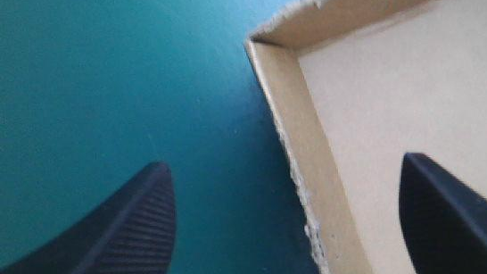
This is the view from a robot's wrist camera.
alignment move for the teal-green cover at (106, 15), in cm? Answer in JSON. Positive means left and up.
Answer:
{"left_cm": 12.1, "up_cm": 0.1}
Guess how far the tray at (445, 77) is from the lens. (Unit: cm) Answer in JSON.
Answer:
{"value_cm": 30.1}
depth of the teal-green cover at (106, 15)
(Unit: cm) Answer in JSON.
Answer:
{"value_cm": 30.5}
The tray at (445, 77), left or right of the fingertips, and how much, in cm? Answer in JSON. Count left as positive.
Answer:
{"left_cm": -11.1}
